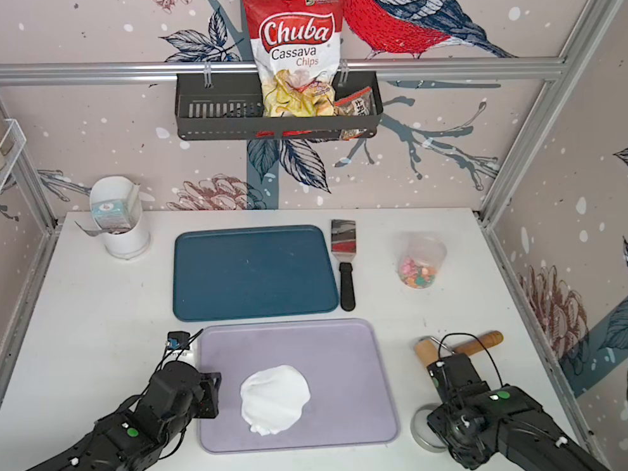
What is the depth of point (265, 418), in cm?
87.9
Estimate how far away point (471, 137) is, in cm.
112.2
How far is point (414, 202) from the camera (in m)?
1.250
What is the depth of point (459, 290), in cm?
107.2
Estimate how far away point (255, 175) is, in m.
1.193
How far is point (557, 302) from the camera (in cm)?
100.9
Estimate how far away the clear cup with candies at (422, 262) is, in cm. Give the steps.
Real span ~ 12.5 cm
Endpoints: (412, 287), (431, 236)
Apparent span = sqrt((431 - 412)**2 + (287 - 236)**2) = 54 px
Focal length ~ 460 px
Depth = focal length * real span / apparent span = 460 * 12.5 / 54 = 106.5 cm
